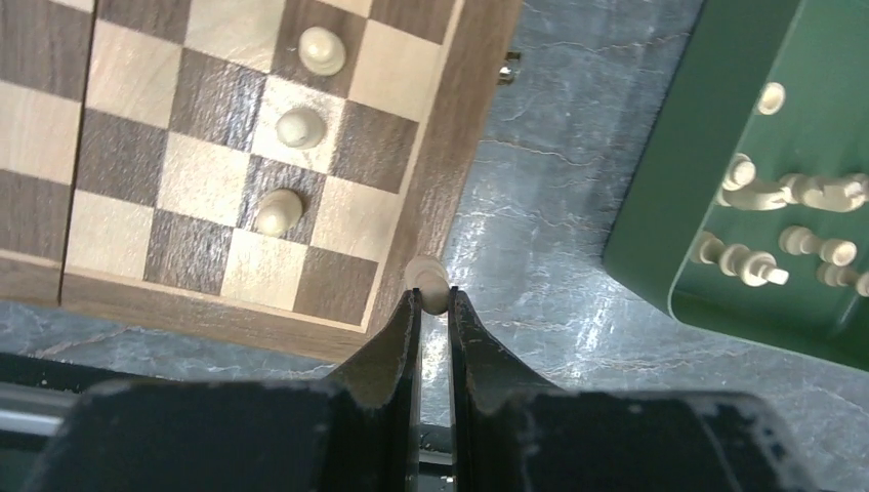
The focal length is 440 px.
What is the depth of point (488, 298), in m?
0.233
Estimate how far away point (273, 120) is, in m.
0.170
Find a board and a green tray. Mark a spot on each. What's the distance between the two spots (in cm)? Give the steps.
Board: at (197, 74), depth ~ 16.1 cm
Green tray: at (803, 55), depth ~ 22.5 cm
Difference in the image plane ~ 27.8 cm
Depth difference = 22.5 - 16.1 = 6.4 cm
Distance = sqrt(difference in the image plane**2 + depth difference**2) = sqrt(27.8**2 + 6.4**2) = 28.5 cm
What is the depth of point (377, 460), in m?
0.053
